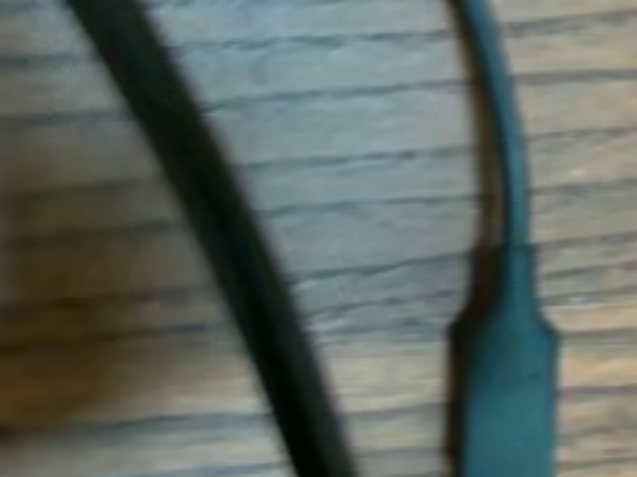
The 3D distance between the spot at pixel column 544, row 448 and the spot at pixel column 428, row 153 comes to 4.9 cm.
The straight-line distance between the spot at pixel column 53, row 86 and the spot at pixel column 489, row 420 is 7.7 cm.
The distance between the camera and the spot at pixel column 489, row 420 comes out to 13.3 cm.
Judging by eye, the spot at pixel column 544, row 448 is 13.4 cm from the camera.
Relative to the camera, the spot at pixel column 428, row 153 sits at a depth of 13.2 cm.
